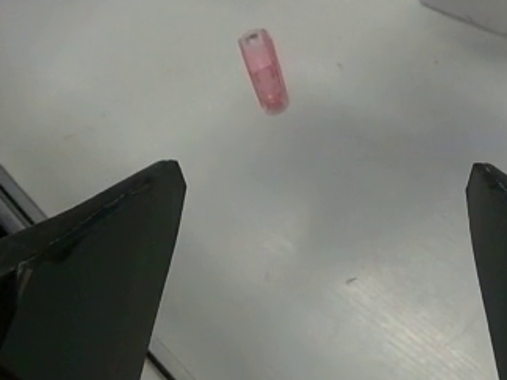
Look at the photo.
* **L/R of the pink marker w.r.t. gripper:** Left
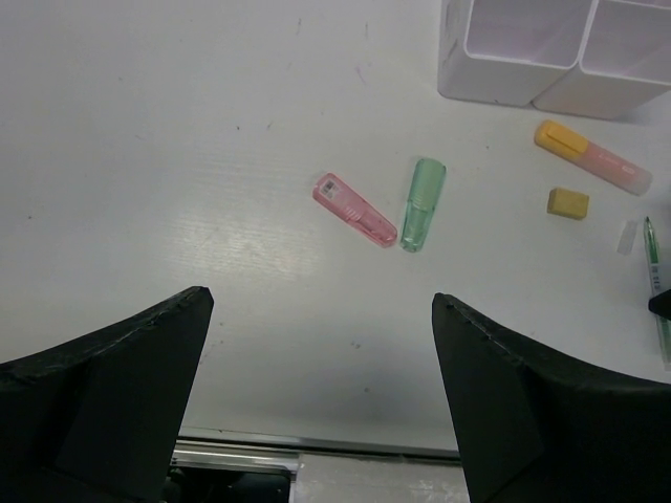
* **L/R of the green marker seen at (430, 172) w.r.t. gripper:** Right
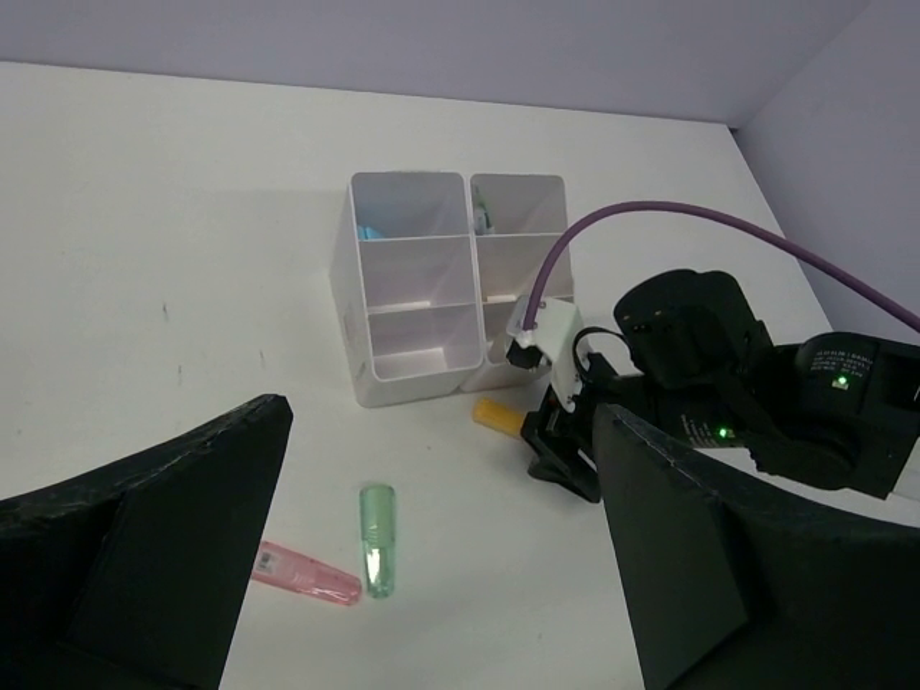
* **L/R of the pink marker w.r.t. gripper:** Left
